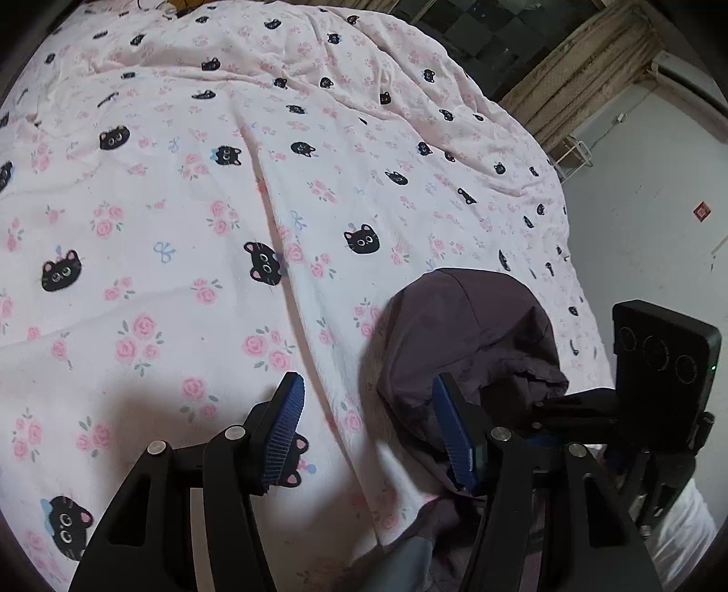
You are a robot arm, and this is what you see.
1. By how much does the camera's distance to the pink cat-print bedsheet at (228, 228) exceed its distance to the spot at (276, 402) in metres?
0.077
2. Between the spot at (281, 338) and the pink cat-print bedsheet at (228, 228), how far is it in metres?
0.085
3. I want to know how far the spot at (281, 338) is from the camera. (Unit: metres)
0.151
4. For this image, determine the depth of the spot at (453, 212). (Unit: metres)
0.348
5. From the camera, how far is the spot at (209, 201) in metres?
0.169
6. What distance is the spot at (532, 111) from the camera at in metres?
1.237
